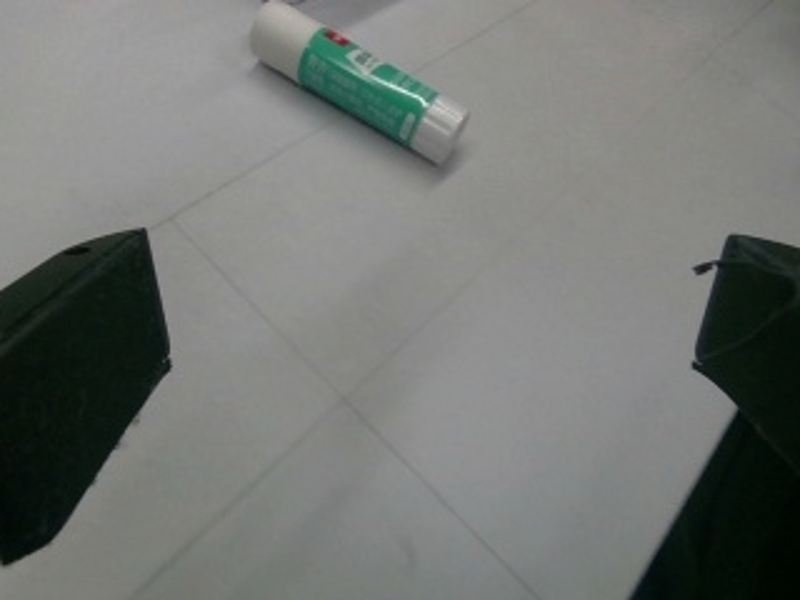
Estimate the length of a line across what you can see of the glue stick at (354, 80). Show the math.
Real size ≈ 2.4 cm
Endpoints: (341, 105), (371, 53)
Apparent size = sqrt((371 - 341)^2 + (105 - 53)^2) = 60 px
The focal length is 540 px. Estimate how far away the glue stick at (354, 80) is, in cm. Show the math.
Depth = focal length * real size / apparent size = 540 * 2.4 / 60 = 21.6 cm
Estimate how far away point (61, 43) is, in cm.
22.4
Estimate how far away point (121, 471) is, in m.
0.157
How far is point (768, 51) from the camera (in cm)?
33.7
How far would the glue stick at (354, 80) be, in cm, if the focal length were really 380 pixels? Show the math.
Depth = focal length * real size / apparent size = 380 * 2.4 / 60 = 15.2 cm
